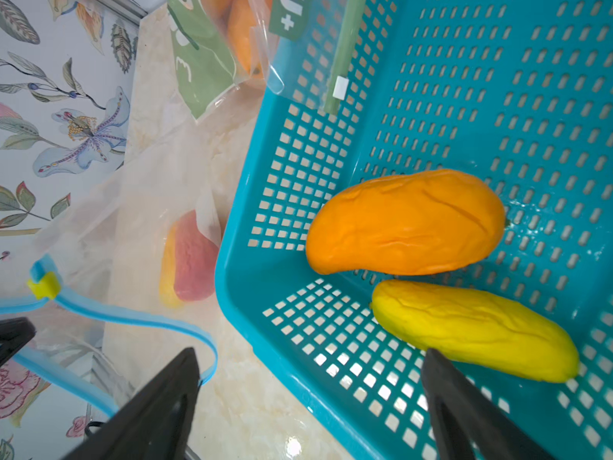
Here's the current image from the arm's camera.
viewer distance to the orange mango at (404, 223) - 17 centimetres
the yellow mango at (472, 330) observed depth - 16 centimetres
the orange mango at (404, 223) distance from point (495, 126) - 10 centimetres
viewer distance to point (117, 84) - 60 centimetres
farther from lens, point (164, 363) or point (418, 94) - point (164, 363)
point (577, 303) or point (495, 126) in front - point (577, 303)
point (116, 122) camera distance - 61 centimetres
